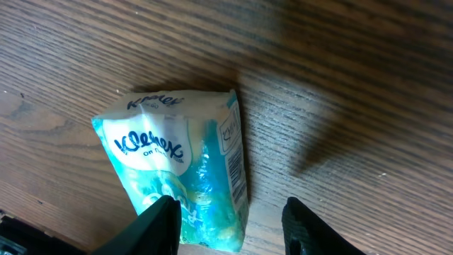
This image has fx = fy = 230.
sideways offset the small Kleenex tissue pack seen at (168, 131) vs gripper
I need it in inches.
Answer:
0.7 in to the left
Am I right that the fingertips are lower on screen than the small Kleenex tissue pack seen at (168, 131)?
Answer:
yes
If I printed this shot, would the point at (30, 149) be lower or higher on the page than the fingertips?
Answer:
higher
